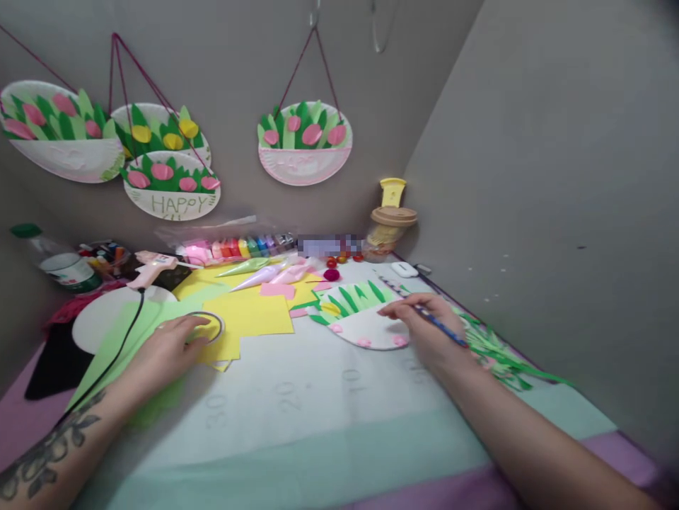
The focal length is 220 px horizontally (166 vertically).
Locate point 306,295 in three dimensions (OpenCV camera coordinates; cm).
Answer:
(-6.8, 11.3, 46.9)

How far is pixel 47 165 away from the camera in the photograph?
0.243 m

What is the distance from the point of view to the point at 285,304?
0.438 m

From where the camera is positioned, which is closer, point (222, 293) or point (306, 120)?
point (306, 120)

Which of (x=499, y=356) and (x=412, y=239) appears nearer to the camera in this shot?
(x=499, y=356)

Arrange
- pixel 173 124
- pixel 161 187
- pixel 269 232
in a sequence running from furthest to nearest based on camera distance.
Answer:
pixel 269 232 > pixel 161 187 > pixel 173 124

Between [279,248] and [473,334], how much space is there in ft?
1.422

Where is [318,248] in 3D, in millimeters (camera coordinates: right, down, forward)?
(-59, -23, 641)

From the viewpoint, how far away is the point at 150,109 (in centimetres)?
27.3

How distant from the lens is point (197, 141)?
33.3 cm

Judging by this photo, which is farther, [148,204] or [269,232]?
[269,232]

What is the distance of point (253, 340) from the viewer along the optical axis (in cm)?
35.6

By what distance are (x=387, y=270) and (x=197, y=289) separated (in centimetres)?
45.5

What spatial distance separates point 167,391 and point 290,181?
523 millimetres

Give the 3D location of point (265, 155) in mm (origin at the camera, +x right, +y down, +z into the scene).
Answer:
(-137, -254, 404)

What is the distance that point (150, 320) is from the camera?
324mm

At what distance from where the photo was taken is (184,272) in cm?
42.5

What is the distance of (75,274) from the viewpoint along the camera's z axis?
284mm

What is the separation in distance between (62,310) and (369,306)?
581 millimetres

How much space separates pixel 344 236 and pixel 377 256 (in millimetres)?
113

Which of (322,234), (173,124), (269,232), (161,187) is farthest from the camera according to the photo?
(322,234)

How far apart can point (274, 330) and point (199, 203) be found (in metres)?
0.366

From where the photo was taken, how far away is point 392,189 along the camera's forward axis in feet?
1.905
